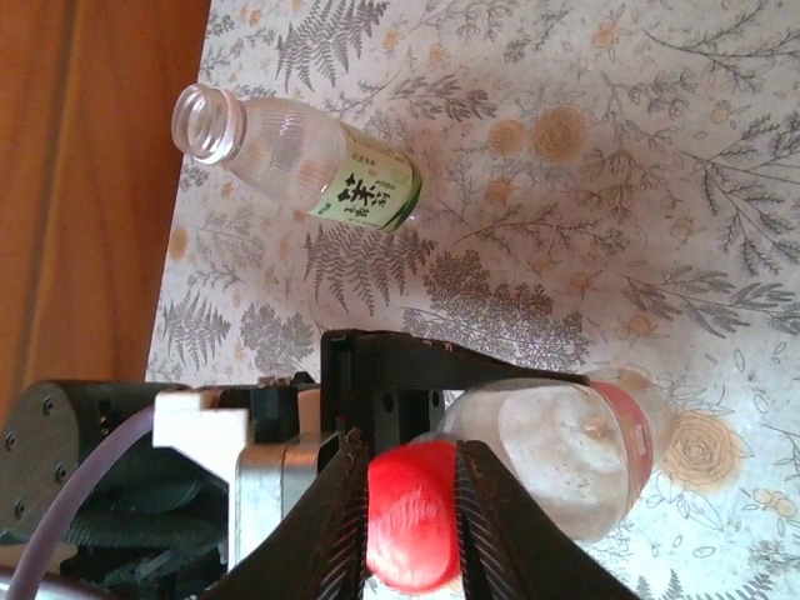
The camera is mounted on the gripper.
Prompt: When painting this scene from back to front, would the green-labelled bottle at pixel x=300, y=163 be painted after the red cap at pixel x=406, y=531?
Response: No.

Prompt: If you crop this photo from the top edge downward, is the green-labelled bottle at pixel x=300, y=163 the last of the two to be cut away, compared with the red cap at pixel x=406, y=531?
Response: No.

